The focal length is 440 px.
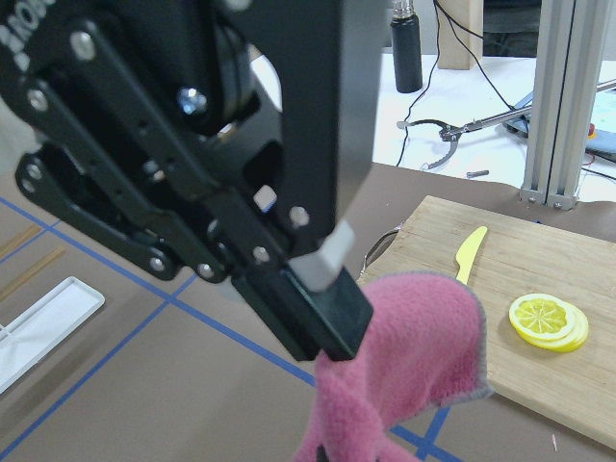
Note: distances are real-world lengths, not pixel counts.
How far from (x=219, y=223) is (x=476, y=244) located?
1.695ft

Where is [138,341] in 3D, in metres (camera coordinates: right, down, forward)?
(-0.230, 0.150, 0.599)

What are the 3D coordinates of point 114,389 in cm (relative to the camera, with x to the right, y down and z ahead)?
(-24.0, 19.7, 54.7)

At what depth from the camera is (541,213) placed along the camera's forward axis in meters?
0.602

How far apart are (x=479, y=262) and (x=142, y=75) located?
52.4 centimetres

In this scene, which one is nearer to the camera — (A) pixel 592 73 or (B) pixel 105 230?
(B) pixel 105 230

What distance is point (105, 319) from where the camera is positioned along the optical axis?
0.647m

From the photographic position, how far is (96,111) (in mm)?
98

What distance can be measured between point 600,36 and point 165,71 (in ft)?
1.691

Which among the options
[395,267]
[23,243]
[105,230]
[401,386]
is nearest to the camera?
[105,230]

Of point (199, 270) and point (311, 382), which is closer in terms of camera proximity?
point (199, 270)

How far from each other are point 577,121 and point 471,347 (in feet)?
1.490

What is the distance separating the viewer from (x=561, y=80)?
1.637ft

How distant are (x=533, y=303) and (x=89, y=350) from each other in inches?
21.98

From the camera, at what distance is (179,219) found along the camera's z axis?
0.109 m

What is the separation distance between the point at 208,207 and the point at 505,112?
3.502 feet

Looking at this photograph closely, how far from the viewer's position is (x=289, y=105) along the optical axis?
0.080 meters

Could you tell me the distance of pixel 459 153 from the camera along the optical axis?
93.0 cm

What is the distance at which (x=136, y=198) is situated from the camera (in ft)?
0.346

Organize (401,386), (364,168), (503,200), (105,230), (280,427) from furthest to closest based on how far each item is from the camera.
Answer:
(503,200), (280,427), (401,386), (105,230), (364,168)

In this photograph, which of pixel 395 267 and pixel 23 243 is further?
pixel 23 243

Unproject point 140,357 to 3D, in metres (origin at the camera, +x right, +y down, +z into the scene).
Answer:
(-0.219, 0.166, 0.576)

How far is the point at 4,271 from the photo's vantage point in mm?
799
